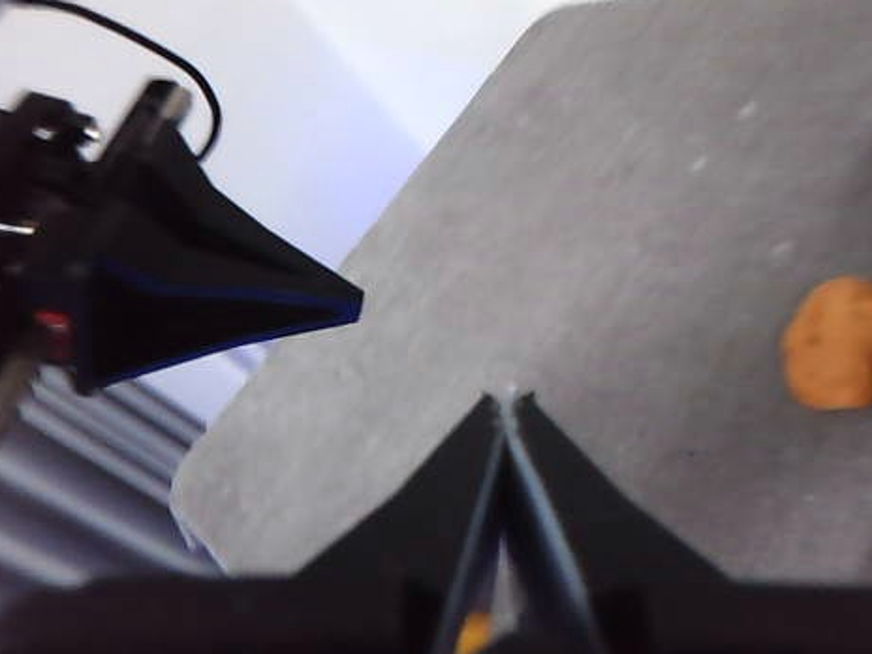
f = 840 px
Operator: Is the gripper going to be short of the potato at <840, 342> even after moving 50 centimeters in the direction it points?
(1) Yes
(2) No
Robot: (2) No
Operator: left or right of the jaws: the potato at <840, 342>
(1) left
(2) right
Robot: (2) right
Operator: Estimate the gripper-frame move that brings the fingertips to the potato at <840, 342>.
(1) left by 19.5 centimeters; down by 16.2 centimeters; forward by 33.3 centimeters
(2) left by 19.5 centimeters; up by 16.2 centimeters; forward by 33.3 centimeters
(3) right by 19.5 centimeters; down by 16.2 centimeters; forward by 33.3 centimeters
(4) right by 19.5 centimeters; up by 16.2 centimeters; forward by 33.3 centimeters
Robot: (3) right by 19.5 centimeters; down by 16.2 centimeters; forward by 33.3 centimeters
